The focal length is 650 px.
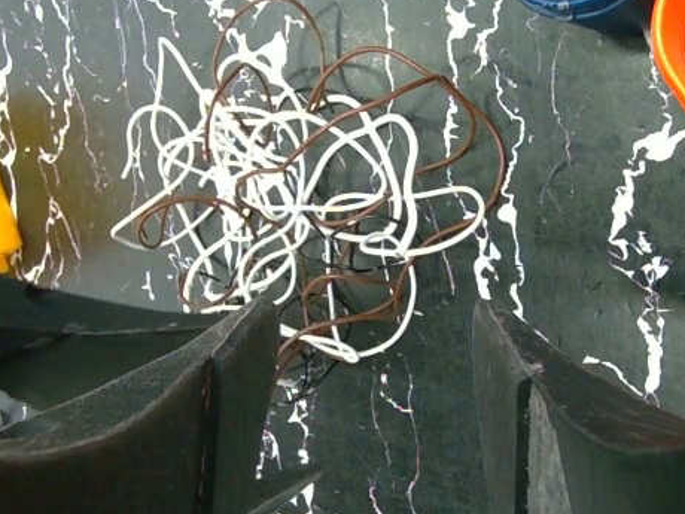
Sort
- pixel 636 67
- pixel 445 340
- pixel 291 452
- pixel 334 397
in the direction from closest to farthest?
pixel 636 67
pixel 445 340
pixel 334 397
pixel 291 452

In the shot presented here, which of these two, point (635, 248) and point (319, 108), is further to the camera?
point (319, 108)

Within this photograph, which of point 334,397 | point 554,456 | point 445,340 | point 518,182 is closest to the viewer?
point 554,456

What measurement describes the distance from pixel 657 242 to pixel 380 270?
109 mm

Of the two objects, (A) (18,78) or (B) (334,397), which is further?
(A) (18,78)

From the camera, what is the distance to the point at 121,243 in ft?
1.210

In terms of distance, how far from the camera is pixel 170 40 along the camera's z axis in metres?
0.312

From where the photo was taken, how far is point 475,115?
8.88 inches

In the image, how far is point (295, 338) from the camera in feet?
0.978

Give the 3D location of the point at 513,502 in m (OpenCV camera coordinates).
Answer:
(0.026, 0.037, 0.095)

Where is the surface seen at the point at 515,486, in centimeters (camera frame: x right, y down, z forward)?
(2.5, 3.3, 9.3)

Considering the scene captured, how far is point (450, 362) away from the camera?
0.255 metres

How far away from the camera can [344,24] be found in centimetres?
25.1

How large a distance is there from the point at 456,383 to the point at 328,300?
67 mm

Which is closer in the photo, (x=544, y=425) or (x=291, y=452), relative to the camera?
(x=544, y=425)

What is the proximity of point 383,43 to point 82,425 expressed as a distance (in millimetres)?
197

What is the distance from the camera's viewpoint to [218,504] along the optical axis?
0.102 m

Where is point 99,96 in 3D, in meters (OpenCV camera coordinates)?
(-0.128, -0.086, 0.353)

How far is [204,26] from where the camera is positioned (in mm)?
296

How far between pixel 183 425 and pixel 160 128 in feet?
0.876

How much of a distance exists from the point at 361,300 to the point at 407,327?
24 millimetres

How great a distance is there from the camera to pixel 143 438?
0.074 meters

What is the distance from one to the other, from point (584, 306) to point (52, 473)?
7.63 inches
